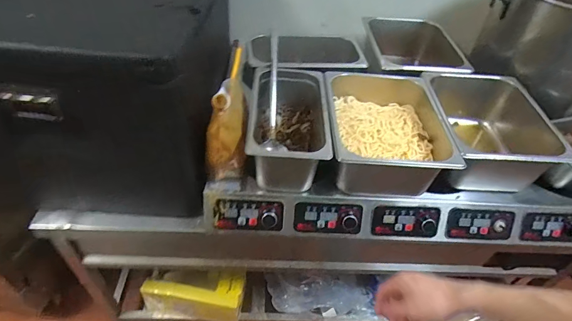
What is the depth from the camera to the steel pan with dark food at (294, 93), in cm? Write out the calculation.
Edge pixels: (288, 68), (289, 192)
True span across the line of sight ~ 29.2 cm
Span in the image = sqrt((289 - 288)**2 + (192 - 68)**2) = 124 px
Focal length ~ 360 px
Distance = focal length * true span / span in the image = 360 * 29.2 / 124 = 84.8 cm
